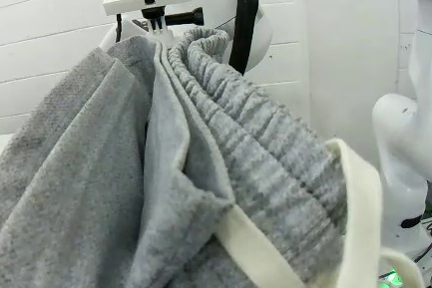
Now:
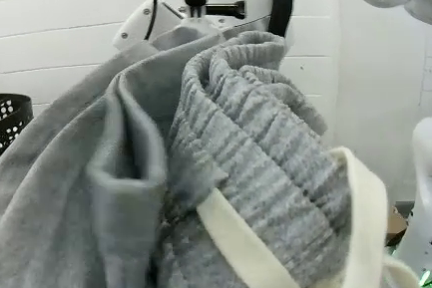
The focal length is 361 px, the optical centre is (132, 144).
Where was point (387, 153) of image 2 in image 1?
[368, 135]
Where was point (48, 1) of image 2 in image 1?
[13, 13]
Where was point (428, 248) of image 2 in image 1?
[399, 231]
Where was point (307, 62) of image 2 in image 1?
[275, 50]
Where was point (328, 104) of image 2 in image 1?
[301, 90]
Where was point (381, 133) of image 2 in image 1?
[359, 115]
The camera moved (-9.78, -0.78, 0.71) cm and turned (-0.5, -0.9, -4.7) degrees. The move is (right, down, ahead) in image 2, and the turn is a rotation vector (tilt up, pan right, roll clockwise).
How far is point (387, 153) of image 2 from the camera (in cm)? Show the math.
In image 1: (368, 135)
Lens distortion: too large to triangulate
Estimated depth ≈ 161.2 cm
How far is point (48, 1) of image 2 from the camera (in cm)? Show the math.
In image 1: (13, 13)
Lens distortion: too large to triangulate
Estimated depth ≈ 162.0 cm
